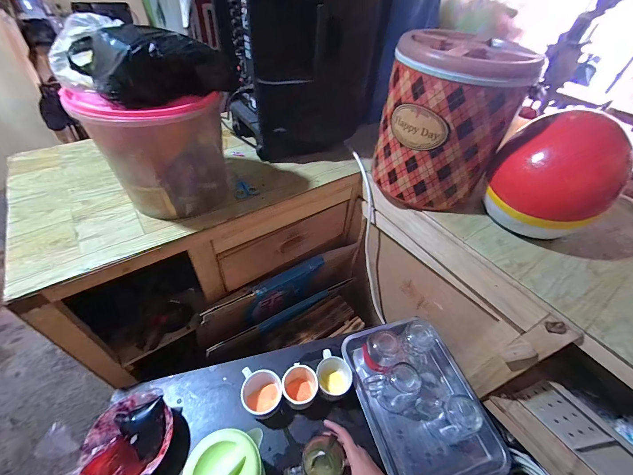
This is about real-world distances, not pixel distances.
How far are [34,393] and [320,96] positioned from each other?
1791mm

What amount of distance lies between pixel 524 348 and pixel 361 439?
1.274 feet

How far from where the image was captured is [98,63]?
44.3 cm

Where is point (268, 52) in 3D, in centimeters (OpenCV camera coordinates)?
(-11.0, -42.2, 64.3)

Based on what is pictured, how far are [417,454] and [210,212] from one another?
2.274 feet

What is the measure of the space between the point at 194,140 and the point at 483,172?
0.630 m

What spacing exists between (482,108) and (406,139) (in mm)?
145

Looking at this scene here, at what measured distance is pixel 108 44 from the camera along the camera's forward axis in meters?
0.427

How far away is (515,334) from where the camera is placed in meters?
0.626

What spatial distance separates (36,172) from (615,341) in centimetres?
127.8

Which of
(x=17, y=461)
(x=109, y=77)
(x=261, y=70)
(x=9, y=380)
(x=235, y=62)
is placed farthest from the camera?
(x=9, y=380)

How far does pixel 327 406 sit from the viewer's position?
644 millimetres

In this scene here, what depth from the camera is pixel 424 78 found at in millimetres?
522

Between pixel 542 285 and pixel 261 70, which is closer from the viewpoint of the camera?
pixel 542 285

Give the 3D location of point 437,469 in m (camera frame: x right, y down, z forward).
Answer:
(0.249, 0.479, 0.582)

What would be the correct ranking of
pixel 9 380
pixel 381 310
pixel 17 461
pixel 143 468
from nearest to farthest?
1. pixel 143 468
2. pixel 381 310
3. pixel 17 461
4. pixel 9 380

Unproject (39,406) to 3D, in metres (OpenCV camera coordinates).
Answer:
(-1.236, 0.754, 1.261)

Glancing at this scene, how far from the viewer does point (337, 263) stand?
975mm

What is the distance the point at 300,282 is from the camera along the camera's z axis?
38.54 inches

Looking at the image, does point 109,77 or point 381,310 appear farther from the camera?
point 381,310

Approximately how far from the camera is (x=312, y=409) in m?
0.644

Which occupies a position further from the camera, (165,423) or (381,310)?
(381,310)

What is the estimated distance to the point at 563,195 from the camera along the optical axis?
27.36 inches
